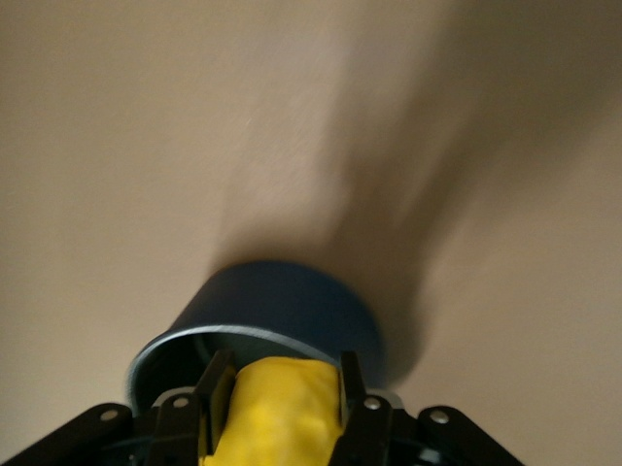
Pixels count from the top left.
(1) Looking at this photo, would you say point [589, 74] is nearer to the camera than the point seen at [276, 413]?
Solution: No
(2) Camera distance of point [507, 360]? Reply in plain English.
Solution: It's about 27 cm away.
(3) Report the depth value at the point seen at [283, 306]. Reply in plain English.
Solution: It's about 22 cm away.
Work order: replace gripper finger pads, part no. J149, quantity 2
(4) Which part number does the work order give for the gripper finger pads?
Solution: The part number is J149.
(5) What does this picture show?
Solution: A black gripper holds something yellow at a dark blue, round, open container on a plain beige surface.
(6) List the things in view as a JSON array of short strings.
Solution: ["black gripper fingers", "yellow object", "dark blue round container", "beige surface"]
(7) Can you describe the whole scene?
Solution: A dark blue, cup-like container sits against a plain beige surface, with its open rim facing the camera. Black gripper fingers reach in from the bottom of the view with a bright yellow object between them. Soft shadows stretch across the surface towards the upper right.
